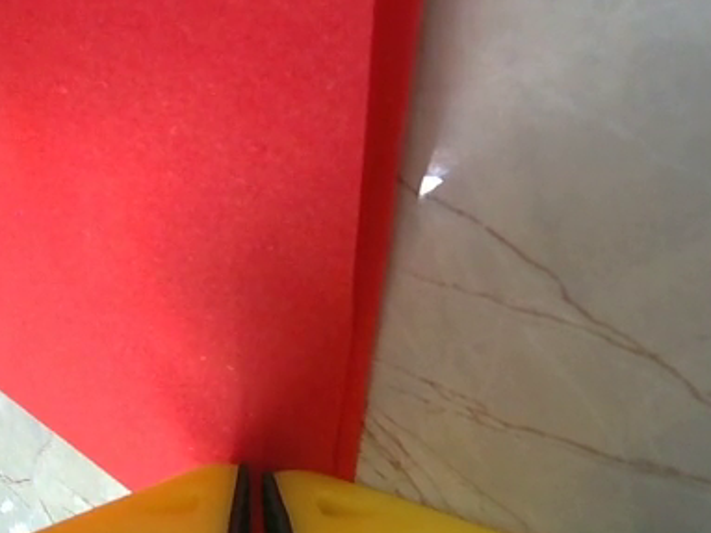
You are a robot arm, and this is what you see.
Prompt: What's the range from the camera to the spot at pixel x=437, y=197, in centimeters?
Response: Estimated at 6.3 cm.

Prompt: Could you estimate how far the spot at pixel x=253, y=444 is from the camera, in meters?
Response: The spot at pixel x=253, y=444 sits about 0.090 m away.

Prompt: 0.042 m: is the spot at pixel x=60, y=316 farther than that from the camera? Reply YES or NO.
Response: YES

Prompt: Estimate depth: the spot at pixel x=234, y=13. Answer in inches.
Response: Roughly 2.4 in.

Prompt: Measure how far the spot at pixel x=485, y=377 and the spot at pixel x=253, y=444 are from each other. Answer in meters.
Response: Close to 0.034 m.

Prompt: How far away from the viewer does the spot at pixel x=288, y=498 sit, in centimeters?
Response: Maybe 8.0 cm.

